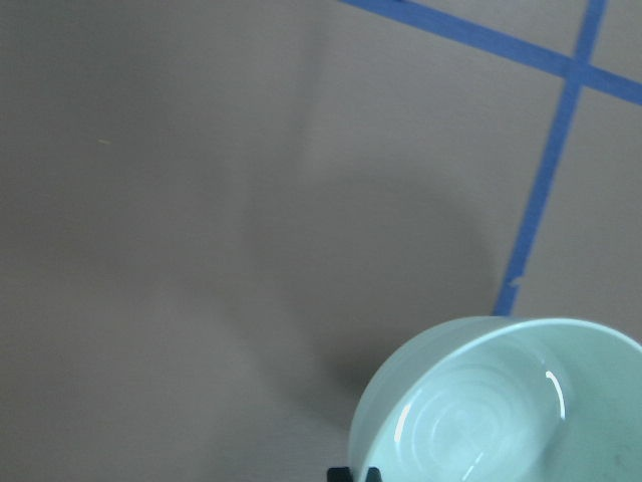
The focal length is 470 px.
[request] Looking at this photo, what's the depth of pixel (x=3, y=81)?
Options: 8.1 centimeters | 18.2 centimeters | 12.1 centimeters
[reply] 18.2 centimeters
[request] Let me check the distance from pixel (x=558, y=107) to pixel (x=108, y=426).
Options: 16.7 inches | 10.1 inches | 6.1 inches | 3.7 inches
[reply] 10.1 inches
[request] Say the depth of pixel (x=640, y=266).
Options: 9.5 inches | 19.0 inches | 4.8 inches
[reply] 9.5 inches
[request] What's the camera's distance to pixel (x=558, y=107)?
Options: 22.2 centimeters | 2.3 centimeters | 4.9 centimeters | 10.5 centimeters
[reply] 22.2 centimeters
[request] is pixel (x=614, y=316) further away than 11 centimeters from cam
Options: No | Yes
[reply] Yes
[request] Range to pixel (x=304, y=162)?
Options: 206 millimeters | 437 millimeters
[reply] 206 millimeters
